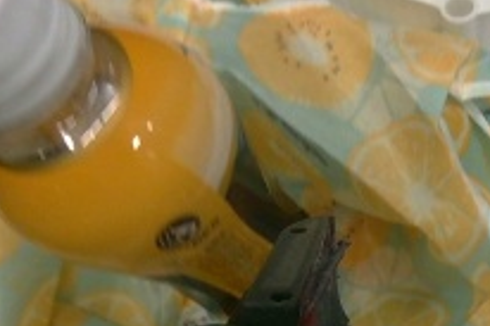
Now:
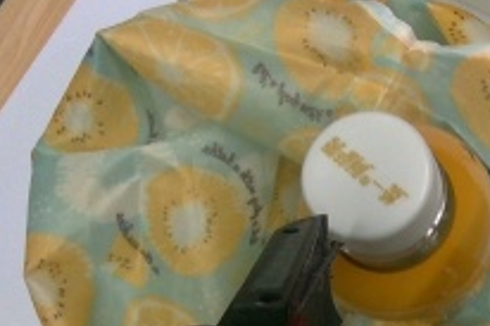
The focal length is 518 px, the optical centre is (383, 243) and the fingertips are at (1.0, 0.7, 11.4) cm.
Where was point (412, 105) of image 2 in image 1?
[197, 59]
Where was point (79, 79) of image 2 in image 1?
out of view
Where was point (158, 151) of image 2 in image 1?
out of view
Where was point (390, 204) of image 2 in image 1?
out of view
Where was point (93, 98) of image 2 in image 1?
out of view
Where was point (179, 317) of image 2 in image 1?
out of view
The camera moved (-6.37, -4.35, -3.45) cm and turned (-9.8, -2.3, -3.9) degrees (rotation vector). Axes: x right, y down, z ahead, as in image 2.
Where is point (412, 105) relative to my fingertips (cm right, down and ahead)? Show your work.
Match in image 1: (197, 59)
Lens distortion: small
With the camera's turn undone = (197, 59) rotated by (9.8, 2.3, 3.9) degrees = (223, -58)
Shift in x = 223 - 412 = -189 px
Pixels from centre = 223 - 383 = -160 px
Depth = (focal length × move right - pixels from centre × move ahead) / shift = (518 × (-6.37) - (-160) × (-3.45)) / (-189) = (-3299.66 - 552) / (-189) = -3851.66 / (-189) = 20.4 cm
Right of the camera = (x - centre x) × depth / focal length = (412 - 383) × 20.4 / 518 = 1.1 cm
Down from the camera = (y - centre y) × depth / focal length = (105 - 243) × 20.4 / 518 = -5.4 cm
Offset = (right, down, depth) - fingertips = (1.1, -5.4, 20.4) - (1.0, 0.7, 11.4) = (0.1, -6.1, 9.0) cm
Between the fingers? no
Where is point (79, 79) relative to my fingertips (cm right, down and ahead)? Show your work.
Match in image 1: out of view, so can't triangulate
Estimated depth ≈ 20.1 cm
Right of the camera = (x - centre x) × depth / focal length = (79 - 383) × 20.1 / 518 = -11.8 cm
Down from the camera = (y - centre y) × depth / focal length = (79 - 243) × 20.1 / 518 = -6.4 cm
Offset = (right, down, depth) - fingertips = (-11.8, -6.4, 20.1) - (1.0, 0.7, 11.4) = (-12.8, -7.1, 8.7) cm
Between the fingers? no
